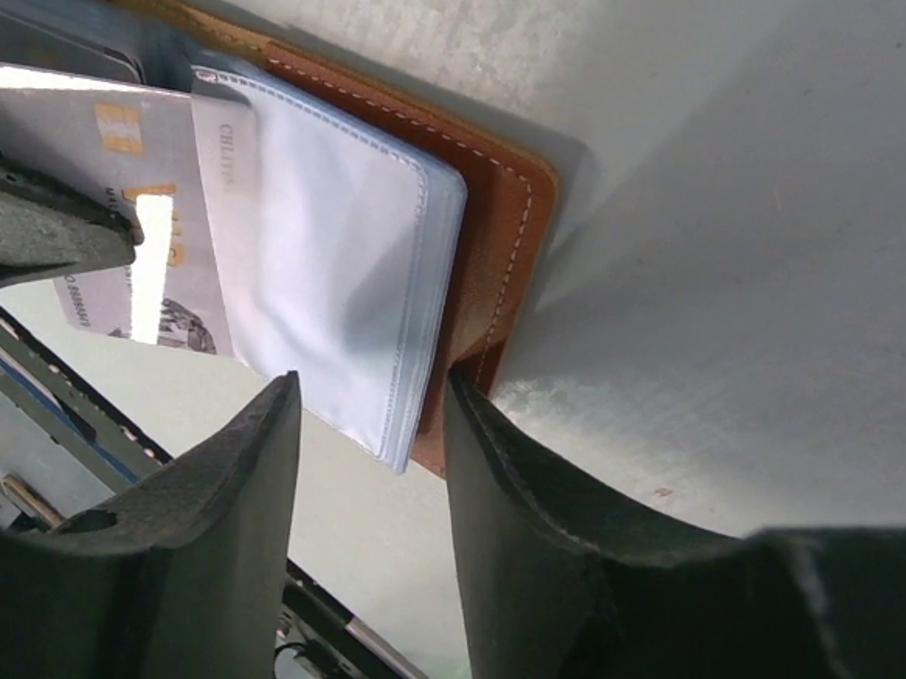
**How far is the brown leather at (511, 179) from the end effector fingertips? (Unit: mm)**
62 millimetres.

